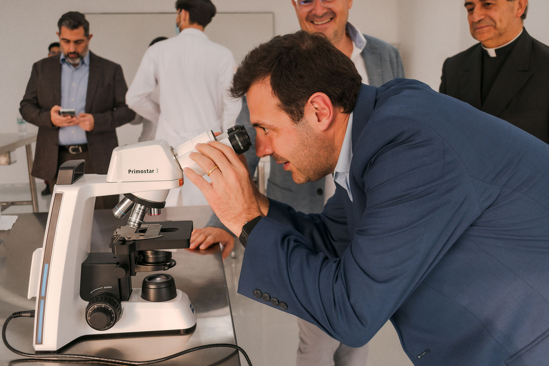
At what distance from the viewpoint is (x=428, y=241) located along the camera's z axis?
0.79 meters

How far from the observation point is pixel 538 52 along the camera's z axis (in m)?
2.39

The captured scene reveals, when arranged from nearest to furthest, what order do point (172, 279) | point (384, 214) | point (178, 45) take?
point (384, 214) < point (172, 279) < point (178, 45)

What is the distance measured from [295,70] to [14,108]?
6.35 metres

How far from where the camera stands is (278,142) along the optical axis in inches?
42.1

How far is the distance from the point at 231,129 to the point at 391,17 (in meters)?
6.29

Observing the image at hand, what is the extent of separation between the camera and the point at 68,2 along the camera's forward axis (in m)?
6.01

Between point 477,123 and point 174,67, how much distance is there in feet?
8.50

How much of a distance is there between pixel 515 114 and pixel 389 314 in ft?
6.63

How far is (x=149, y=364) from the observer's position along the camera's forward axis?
2.67 feet

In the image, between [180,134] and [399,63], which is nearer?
[399,63]

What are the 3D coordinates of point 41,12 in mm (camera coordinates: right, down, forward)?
(-3156, -2317, 5984)

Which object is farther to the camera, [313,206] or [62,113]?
[62,113]

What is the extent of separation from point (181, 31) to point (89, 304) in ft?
8.94

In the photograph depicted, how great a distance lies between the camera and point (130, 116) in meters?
3.43

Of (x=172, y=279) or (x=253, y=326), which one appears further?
(x=253, y=326)

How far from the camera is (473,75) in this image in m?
2.65

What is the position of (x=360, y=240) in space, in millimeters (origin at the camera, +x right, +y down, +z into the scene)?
(160, 107, 818)

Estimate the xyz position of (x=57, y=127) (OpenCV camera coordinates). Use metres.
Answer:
(-1.61, -0.41, 3.27)

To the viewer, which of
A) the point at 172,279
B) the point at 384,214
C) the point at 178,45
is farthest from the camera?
the point at 178,45

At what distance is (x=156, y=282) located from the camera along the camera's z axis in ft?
3.07

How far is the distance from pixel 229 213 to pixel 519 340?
2.07 feet

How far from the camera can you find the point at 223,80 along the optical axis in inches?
126
